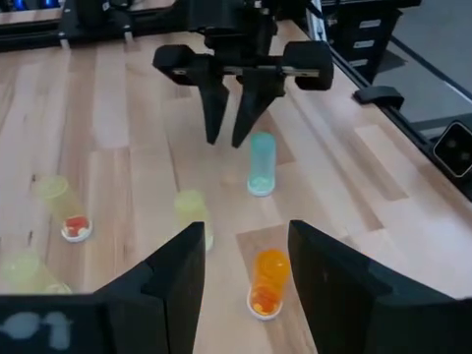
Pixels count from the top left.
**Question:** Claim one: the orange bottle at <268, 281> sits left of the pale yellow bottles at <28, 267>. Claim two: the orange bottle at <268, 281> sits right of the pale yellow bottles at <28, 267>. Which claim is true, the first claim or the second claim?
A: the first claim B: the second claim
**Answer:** B

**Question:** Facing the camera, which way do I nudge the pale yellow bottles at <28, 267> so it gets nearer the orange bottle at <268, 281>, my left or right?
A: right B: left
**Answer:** B

